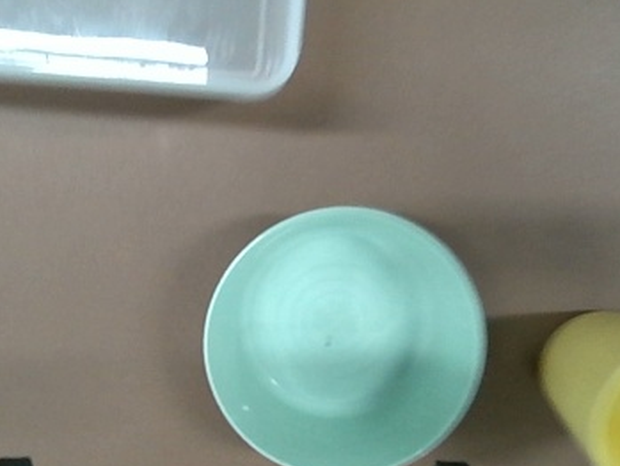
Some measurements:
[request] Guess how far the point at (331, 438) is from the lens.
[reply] 322 mm
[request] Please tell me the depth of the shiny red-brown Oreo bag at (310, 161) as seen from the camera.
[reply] Shiny red-brown Oreo bag not visible
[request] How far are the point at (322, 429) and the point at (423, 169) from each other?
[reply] 132 mm
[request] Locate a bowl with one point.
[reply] (341, 345)
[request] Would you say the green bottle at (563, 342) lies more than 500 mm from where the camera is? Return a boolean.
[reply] Not found
